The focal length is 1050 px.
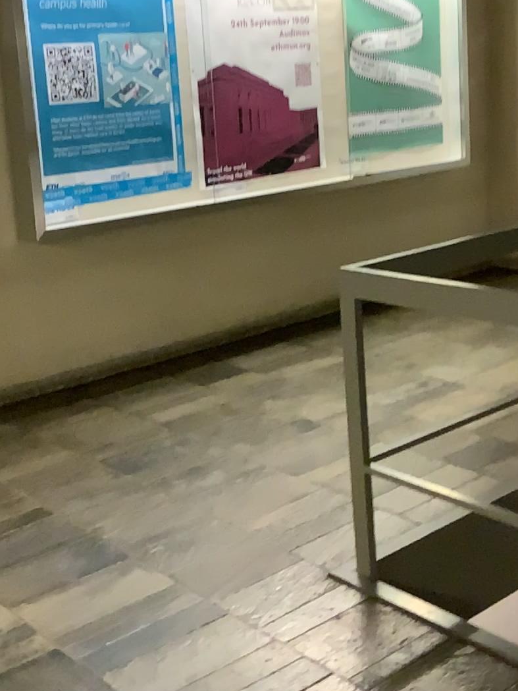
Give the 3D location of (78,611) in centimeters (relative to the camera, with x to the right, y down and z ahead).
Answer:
(-49, 72, 295)

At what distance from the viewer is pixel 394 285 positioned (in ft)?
9.01

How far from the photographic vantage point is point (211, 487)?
3738 mm

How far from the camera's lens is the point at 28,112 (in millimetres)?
4506

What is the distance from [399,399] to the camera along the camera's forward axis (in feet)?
14.5

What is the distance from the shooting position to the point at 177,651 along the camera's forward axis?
2749 mm

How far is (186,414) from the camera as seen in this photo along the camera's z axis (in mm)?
4550

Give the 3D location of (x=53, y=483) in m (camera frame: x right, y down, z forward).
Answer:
(-0.74, 0.49, 3.84)

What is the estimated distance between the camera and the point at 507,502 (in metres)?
3.77

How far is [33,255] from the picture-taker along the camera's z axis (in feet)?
15.6

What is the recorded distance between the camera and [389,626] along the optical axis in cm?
284

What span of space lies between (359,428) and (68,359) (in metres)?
2.39

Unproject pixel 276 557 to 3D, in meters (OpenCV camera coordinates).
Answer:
(0.05, 0.62, 3.22)
